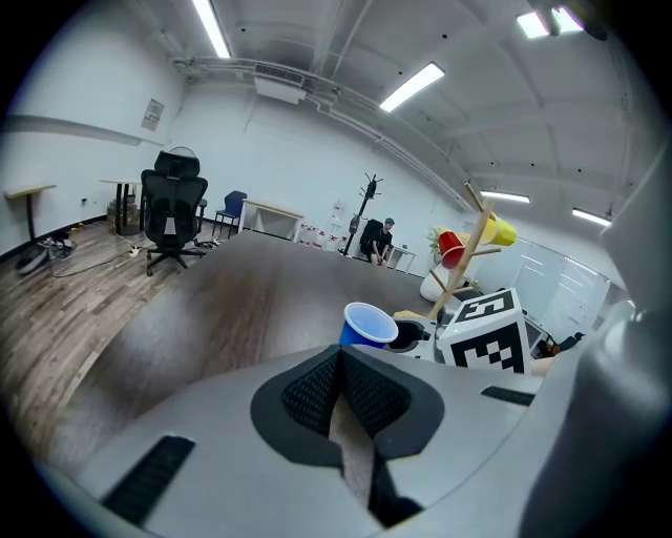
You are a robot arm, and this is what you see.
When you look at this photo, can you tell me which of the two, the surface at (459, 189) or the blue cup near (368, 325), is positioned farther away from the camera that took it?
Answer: the surface at (459, 189)
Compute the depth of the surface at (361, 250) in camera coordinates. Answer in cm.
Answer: 355.3cm
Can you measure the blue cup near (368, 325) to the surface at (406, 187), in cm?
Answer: 425.1cm
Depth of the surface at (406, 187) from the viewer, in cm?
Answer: 352.8cm
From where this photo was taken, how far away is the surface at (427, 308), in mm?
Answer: 511mm
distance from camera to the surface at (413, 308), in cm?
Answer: 46.6cm
